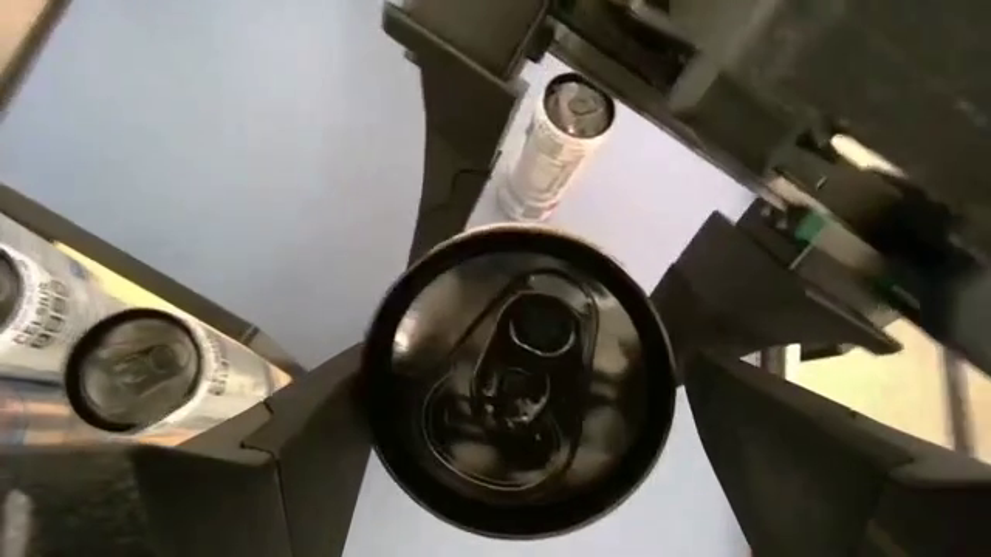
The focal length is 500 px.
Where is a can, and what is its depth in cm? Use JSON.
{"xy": [569, 129], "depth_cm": 35.7}
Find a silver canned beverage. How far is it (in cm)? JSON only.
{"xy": [53, 302], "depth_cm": 22.5}
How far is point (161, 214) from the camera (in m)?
0.422
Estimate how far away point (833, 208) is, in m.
0.112
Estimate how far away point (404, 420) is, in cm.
10.2
